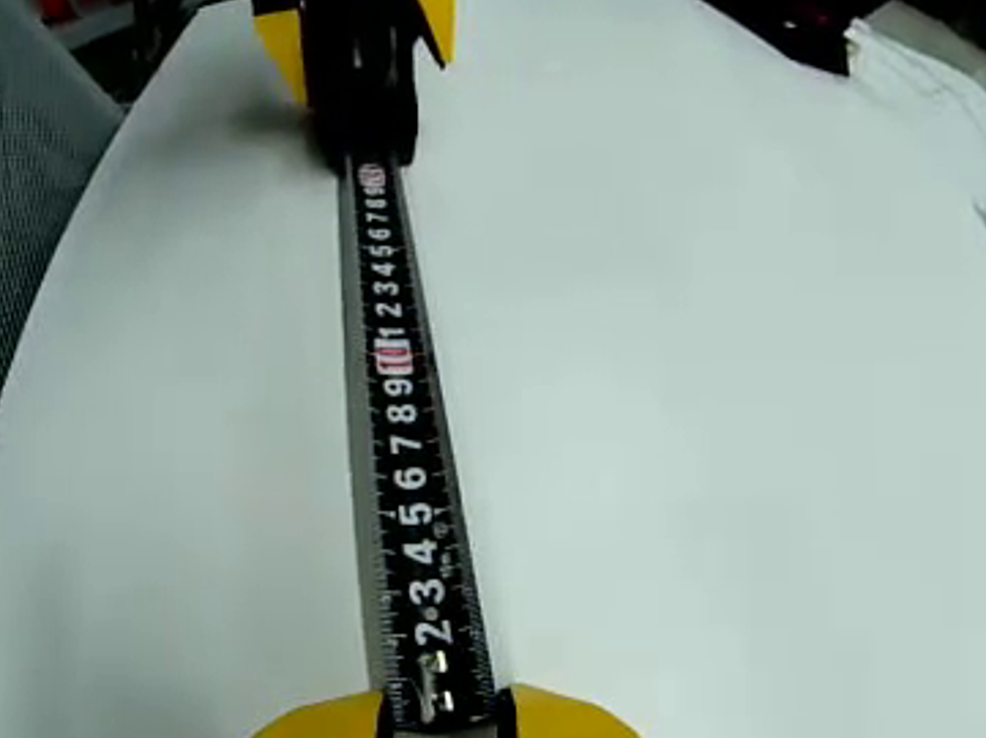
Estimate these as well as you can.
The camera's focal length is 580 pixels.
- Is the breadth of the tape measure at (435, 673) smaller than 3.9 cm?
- Yes
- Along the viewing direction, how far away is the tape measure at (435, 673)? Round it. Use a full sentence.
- The tape measure at (435, 673) is at a depth of 12 cm.
